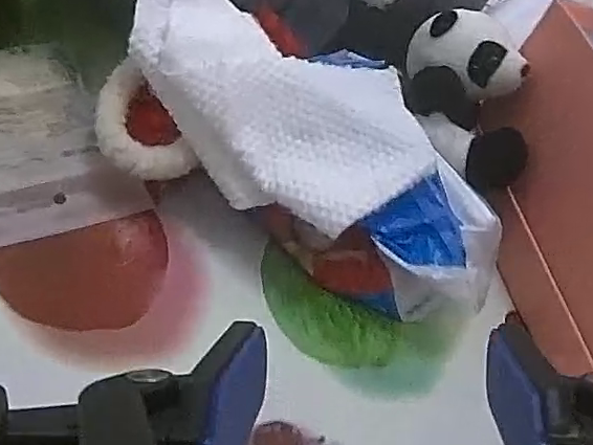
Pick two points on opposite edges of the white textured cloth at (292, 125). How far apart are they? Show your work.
Actual span ~ 13.2 cm
Opposite edges: (135, 18), (395, 195)
Span in pixels = sqrt((395 - 135)**2 + (195 - 18)**2) = 315 px
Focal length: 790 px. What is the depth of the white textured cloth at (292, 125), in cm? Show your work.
Depth = focal length * actual span / span in pixels = 790 * 13.2 / 315 = 33.1 cm
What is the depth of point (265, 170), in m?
0.327
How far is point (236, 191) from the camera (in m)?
0.331
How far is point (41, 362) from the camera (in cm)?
26.6
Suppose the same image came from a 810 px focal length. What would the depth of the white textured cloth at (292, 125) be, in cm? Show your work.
Depth = focal length * actual span / span in pixels = 810 * 13.2 / 315 = 33.9 cm
